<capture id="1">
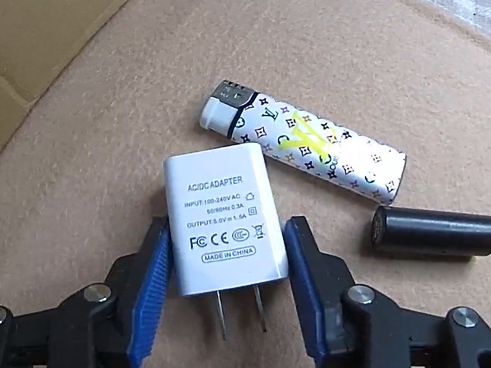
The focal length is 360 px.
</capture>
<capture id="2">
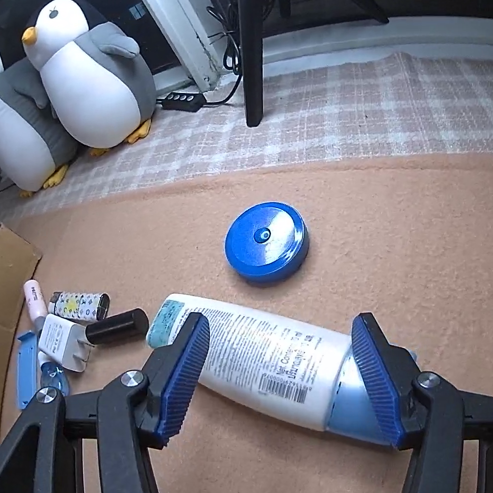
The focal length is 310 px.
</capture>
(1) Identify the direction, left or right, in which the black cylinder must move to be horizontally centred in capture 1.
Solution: Left.
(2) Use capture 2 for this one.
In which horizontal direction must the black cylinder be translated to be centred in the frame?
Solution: Right.
